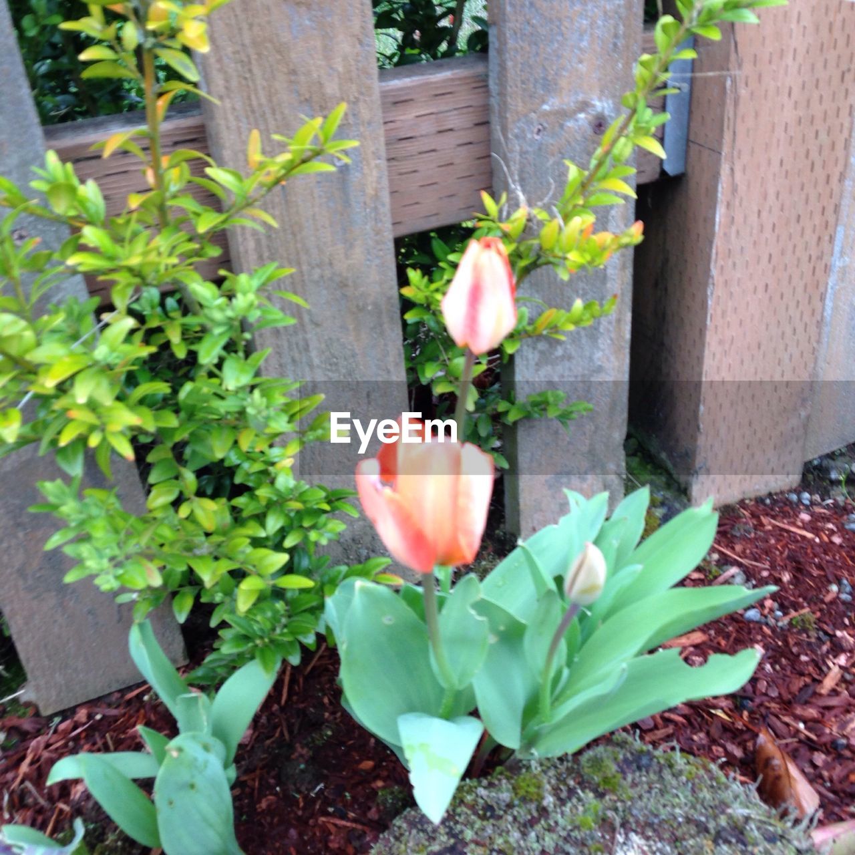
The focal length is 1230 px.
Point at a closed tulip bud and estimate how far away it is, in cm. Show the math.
Pixel: (481, 298)
Endpoints: (475, 353), (489, 238)
Apparent size = √((489 - 475)² + (353 - 238)²) = 116 px
Real size ≈ 6.0 cm
Depth = focal length · real size / apparent size = 1230 · 6.0 / 116 = 63.6 cm
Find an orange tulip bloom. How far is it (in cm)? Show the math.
Pixel: (427, 501)
Endpoints: (363, 460), (481, 535)
Apparent size = √((481 - 363)² + (535 - 460)²) = 140 px
Real size ≈ 7.0 cm
Depth = focal length · real size / apparent size = 1230 · 7.0 / 140 = 61.5 cm
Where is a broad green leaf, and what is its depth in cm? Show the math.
Pixel: (646, 696)
Endpoints: (532, 744), (756, 652)
Apparent size = √((756 - 532)² + (744 - 652)²) = 242 px
Real size ≈ 15.0 cm
Depth = focal length · real size / apparent size = 1230 · 15.0 / 242 = 76.2 cm
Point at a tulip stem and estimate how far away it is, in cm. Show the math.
Pixel: (437, 643)
Endpoints: (425, 574), (449, 715)
Apparent size = √((449 - 425)² + (715 - 574)²) = 143 px
Real size ≈ 8.1 cm
Depth = focal length · real size / apparent size = 1230 · 8.1 / 143 = 69.7 cm
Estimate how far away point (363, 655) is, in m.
0.76
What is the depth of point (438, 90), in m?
0.91
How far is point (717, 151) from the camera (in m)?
1.01
